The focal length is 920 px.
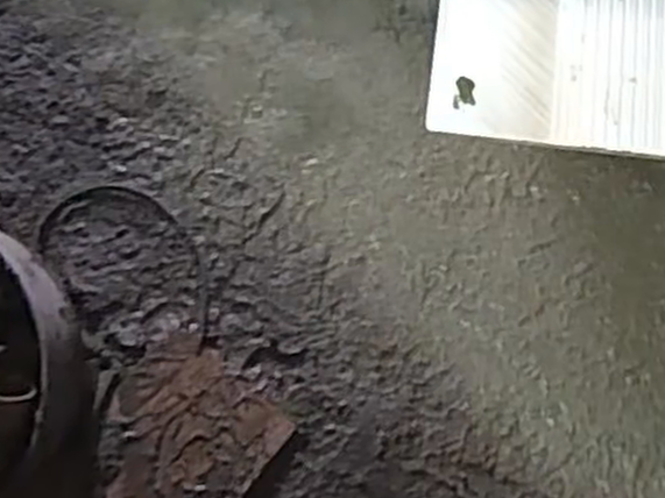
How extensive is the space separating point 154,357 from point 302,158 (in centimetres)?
23.0

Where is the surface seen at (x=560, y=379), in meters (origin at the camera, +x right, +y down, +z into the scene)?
(0.205, 0.116, 0.835)

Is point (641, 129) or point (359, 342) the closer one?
point (641, 129)

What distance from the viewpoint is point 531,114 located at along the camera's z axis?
50.9cm

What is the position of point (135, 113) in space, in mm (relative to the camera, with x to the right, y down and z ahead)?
(-195, -136, 923)

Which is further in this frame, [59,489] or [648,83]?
[59,489]

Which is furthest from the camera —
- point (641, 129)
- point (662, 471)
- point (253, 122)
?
point (253, 122)

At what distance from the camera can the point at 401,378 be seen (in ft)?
2.779

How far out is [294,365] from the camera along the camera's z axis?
858 millimetres

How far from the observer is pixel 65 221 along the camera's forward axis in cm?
91.1

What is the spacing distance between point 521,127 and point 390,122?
39.4cm

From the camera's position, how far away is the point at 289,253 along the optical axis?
88.0 centimetres

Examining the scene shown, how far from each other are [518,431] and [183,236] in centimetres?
35.8

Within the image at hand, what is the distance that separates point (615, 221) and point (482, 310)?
149 mm

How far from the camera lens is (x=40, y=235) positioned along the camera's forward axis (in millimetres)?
911

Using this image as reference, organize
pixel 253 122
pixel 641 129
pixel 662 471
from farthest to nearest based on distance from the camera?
pixel 253 122 → pixel 662 471 → pixel 641 129

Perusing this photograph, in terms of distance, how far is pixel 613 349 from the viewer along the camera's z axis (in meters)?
0.843

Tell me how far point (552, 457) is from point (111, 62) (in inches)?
22.40

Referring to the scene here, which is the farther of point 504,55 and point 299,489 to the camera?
point 299,489

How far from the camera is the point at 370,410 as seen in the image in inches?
33.20

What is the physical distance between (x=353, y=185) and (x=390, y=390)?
194 mm

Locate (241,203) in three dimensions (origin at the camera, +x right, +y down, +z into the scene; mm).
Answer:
(-87, -45, 895)

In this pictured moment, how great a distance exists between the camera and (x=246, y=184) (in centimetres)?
89.8
